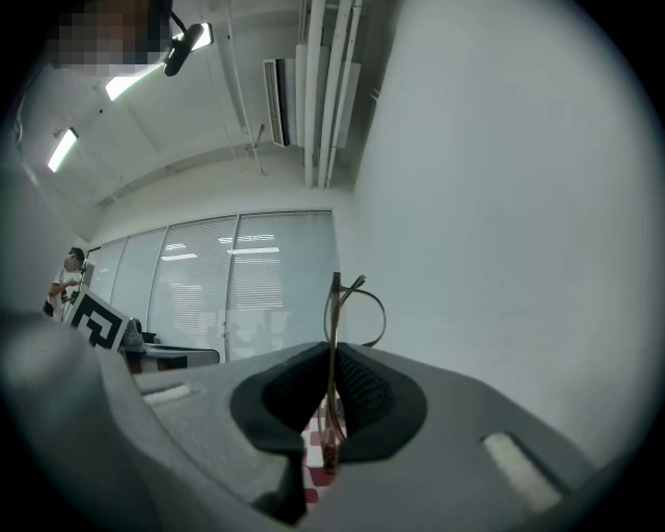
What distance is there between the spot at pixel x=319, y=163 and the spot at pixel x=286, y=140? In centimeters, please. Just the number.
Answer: 44
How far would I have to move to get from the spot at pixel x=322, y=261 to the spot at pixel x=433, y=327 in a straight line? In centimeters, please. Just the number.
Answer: 111
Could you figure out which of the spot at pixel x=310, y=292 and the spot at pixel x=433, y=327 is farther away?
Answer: spot at pixel x=310, y=292
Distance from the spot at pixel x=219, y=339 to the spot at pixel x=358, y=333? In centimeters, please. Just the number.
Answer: 126
